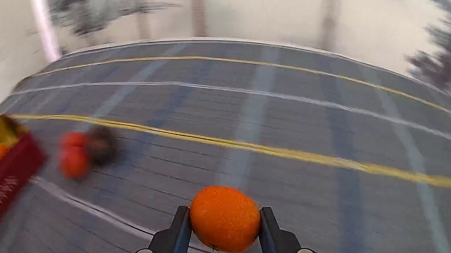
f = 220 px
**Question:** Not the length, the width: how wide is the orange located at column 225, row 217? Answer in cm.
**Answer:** 3.4 cm

